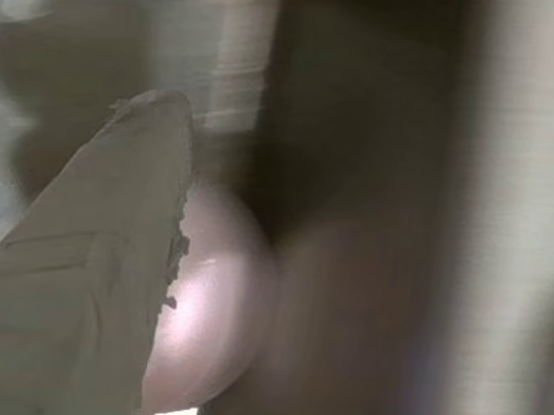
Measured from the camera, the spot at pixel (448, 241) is 294 millimetres away.
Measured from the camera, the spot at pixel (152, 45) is 448 millimetres away.
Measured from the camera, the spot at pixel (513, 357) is 276 millimetres away.
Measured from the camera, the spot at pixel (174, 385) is 421 millimetres away.
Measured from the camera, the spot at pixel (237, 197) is 458 millimetres away.
